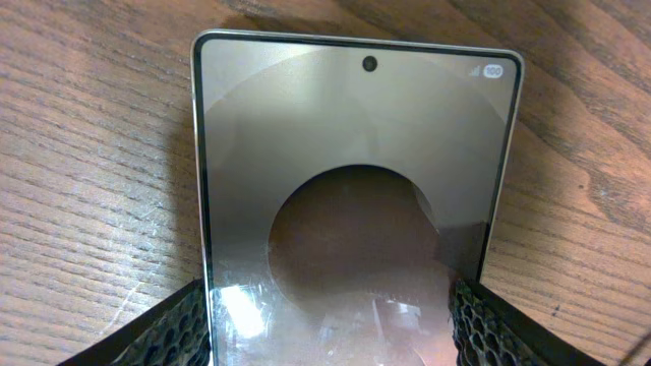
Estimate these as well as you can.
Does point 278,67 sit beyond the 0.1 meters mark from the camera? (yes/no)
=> no
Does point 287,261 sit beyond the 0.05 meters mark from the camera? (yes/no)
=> yes
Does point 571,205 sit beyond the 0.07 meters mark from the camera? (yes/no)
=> yes
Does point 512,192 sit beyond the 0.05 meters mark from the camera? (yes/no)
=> yes
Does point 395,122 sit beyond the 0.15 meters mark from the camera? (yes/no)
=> no
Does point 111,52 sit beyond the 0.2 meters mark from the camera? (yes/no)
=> no
